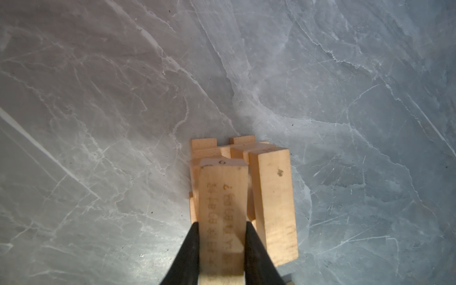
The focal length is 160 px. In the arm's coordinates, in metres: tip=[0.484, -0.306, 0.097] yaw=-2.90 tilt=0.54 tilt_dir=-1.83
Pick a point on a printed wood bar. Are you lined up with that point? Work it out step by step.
Printed wood bar: at (223, 197)
Where the gripper would land: (221, 231)
Offset right in the image ~ -0.003 m
Offset up in the image ~ 0.024 m
Image right, in the arm's axes = (cos(yaw), sin(yaw)) = (cos(-2.90), sin(-2.90)) = (-0.971, -0.239)
Image up, in the arm's axes = (-sin(yaw), cos(yaw)) = (0.239, -0.971)
Move = offset right * image right + offset up * image up = -0.003 * (-0.971, -0.239) + 0.024 * (0.239, -0.971) = (0.009, -0.023) m
Goal = tip + move = (0.484, -0.306) + (0.009, -0.023) = (0.493, -0.329) m
Length of the move = sqrt(0.009**2 + (-0.023)**2) = 0.025 m
Lined up (within 0.02 m)? 0.025 >= 0.02, so no
